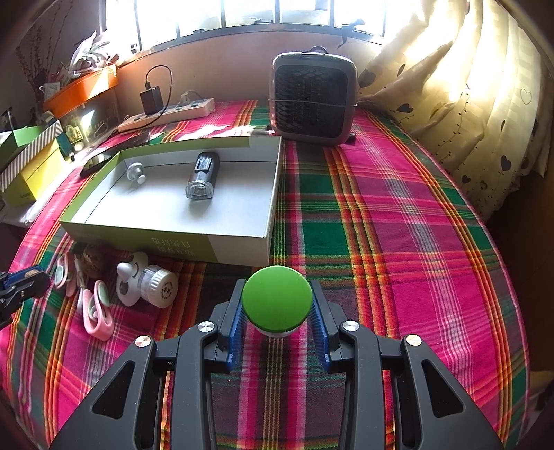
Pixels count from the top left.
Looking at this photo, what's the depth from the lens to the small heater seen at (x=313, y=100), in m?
0.232

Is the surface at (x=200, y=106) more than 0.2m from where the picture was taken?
Yes

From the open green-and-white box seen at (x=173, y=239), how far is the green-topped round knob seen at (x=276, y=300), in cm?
8.8

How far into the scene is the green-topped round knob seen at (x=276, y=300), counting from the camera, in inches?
3.7

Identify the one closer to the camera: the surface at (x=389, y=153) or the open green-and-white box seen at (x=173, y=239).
open green-and-white box seen at (x=173, y=239)

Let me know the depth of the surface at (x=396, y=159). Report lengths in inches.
10.6

